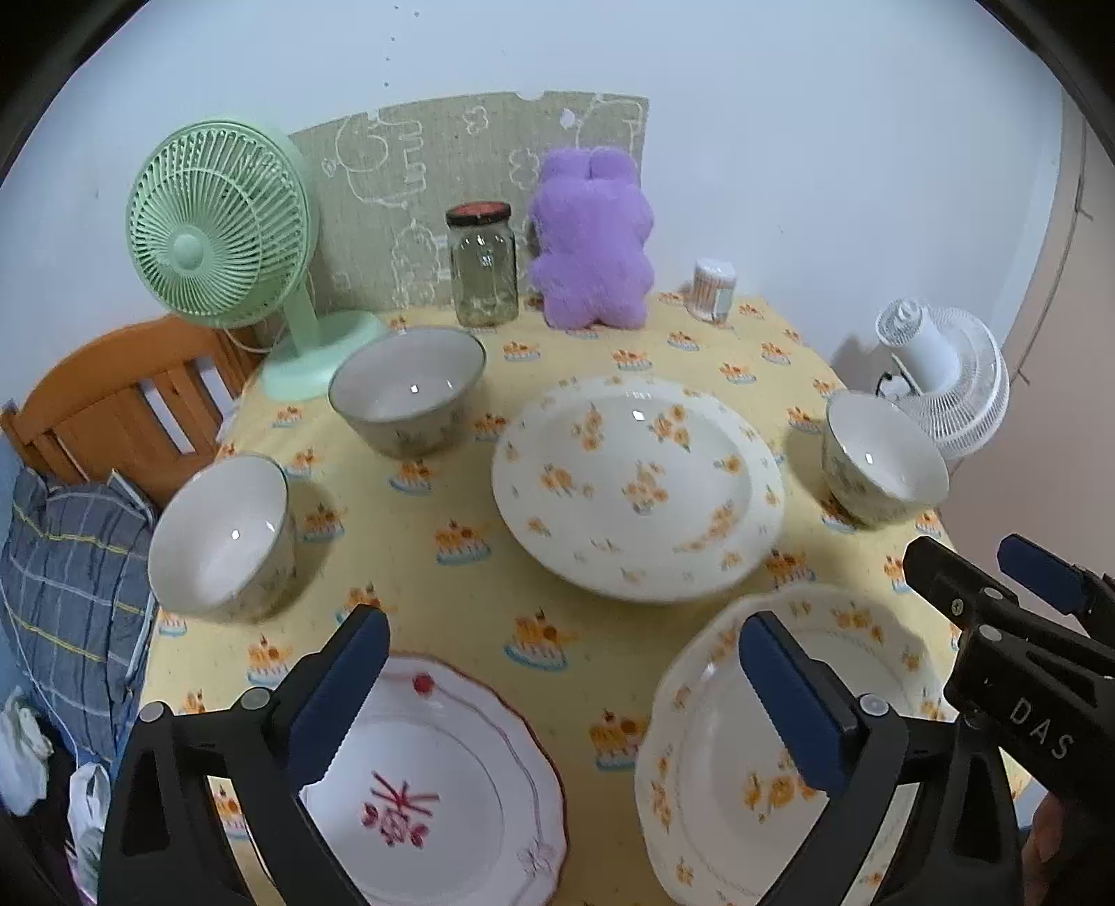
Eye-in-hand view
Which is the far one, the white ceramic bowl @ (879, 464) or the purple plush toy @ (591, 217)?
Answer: The purple plush toy.
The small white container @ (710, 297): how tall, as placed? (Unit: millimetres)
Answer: 69 millimeters.
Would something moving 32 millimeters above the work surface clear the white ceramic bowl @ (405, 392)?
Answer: Nope.
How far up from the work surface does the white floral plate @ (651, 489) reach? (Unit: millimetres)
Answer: 33 millimeters.
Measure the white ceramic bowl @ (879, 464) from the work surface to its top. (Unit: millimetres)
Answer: 70 millimeters.
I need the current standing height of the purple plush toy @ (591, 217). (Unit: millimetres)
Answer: 188 millimeters.
